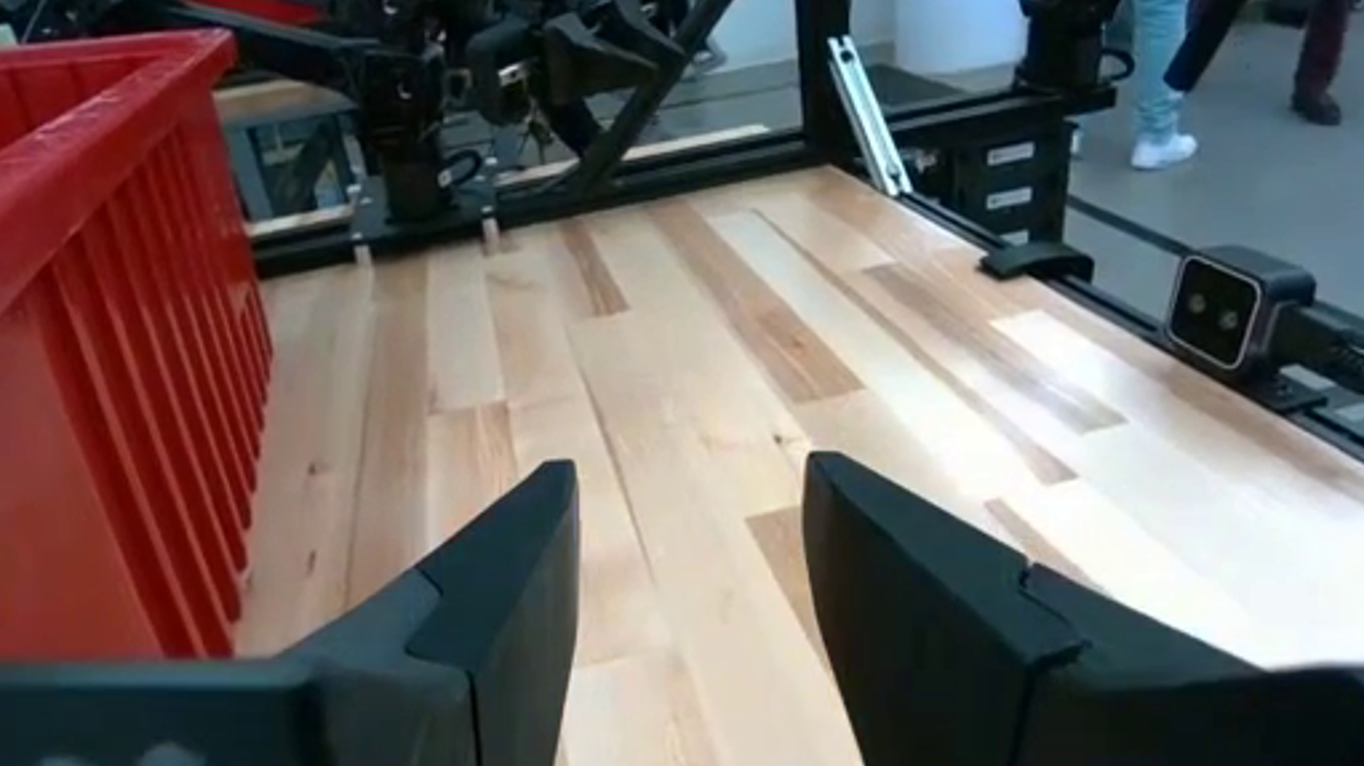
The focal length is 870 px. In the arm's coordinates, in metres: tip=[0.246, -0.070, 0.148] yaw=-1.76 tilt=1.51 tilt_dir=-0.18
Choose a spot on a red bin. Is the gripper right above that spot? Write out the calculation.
Red bin: pixel (17, 340)
Where the gripper would land: below the picture
Error right in the picture ≈ -0.143 m
Error up in the picture ≈ 0.079 m
Picture right, in the arm's axes = (cos(yaw), sin(yaw)) = (cos(-1.76), sin(-1.76)) = (-0.188, -0.982)
Picture up, in the arm's axes = (-sin(yaw), cos(yaw)) = (0.982, -0.188)
Move = error right × picture right + error up × picture up = -0.143 × (-0.188, -0.982) + 0.079 × (0.982, -0.188) = (0.104, 0.126) m
Target = tip + move = (0.246, -0.070) + (0.104, 0.126) = (0.350, 0.056) m
Length of the move = √(0.104² + 0.126²) = 0.163 m
Lined up (within 0.02 m)? 0.163 ≥ 0.02, so no
